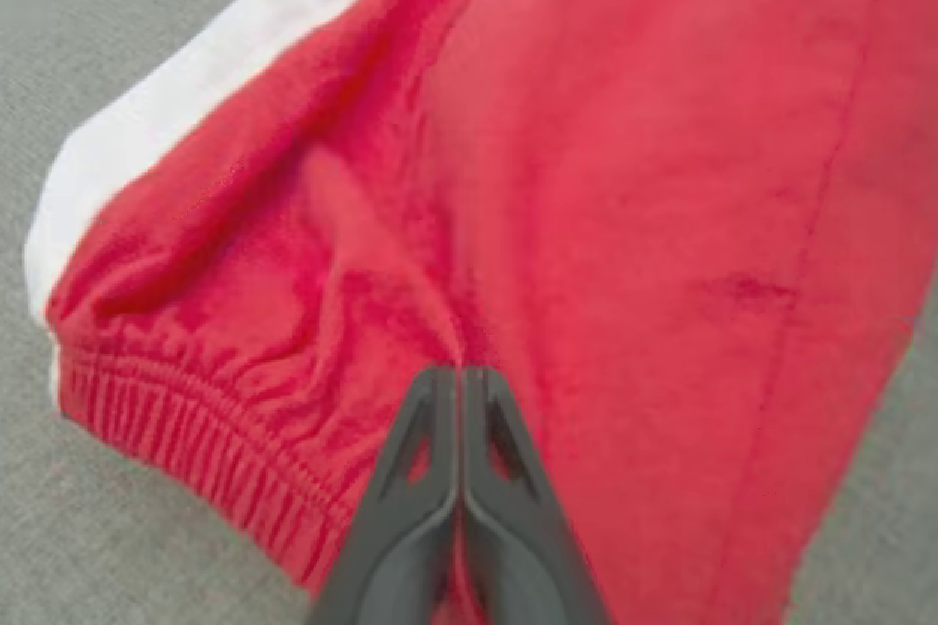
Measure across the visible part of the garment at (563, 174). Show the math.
Real size: about 16.2 cm
Edge pixels: (204, 30), (914, 316)
Apparent size = sqrt((914 - 204)^2 + (316 - 30)^2) = 765 px
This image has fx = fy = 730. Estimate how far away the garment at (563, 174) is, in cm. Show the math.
Distance from the camera = focal length * real size / apparent size = 730 * 16.2 / 765 = 15.5 cm
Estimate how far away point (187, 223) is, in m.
0.137
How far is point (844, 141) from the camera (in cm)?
12.6
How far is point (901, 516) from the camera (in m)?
0.145
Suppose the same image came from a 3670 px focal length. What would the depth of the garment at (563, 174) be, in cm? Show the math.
Distance from the camera = focal length * real size / apparent size = 3670 * 16.2 / 765 = 77.7 cm
